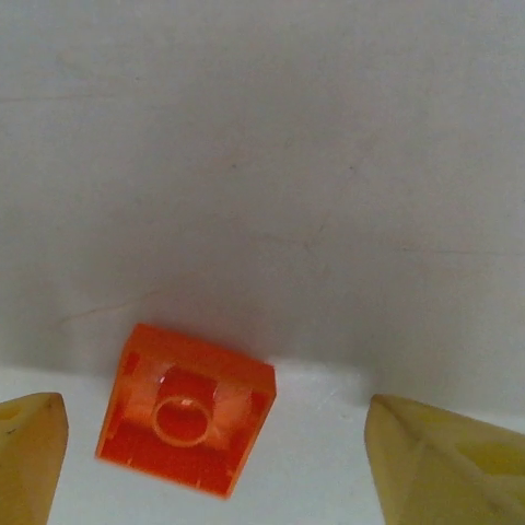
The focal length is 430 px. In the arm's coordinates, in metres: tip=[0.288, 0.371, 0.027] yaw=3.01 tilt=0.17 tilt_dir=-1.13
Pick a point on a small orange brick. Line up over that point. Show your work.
Small orange brick: pixel (187, 424)
Going straight down, the gripper lands at: (217, 416)
Error right in the image ≈ -0.007 m
Error up in the image ≈ -0.002 m
Image right, in the arm's axes = (cos(yaw), sin(yaw)) = (cos(3.01), sin(3.01)) = (-0.991, 0.131)
Image up, in the arm's axes = (-sin(yaw), cos(yaw)) = (-0.131, -0.991)
Move = error right × image right + error up × image up = -0.007 × (-0.991, 0.131) + (-0.002) × (-0.131, -0.991) = (0.007, 0.001) m
New position = tip + move = (0.288, 0.371) + (0.007, 0.001) = (0.295, 0.372) m
Distance to move = √(0.007² + 0.001²) = 0.007 m
Already lined up (within 0.02 m)? 0.007 < 0.02, so yes
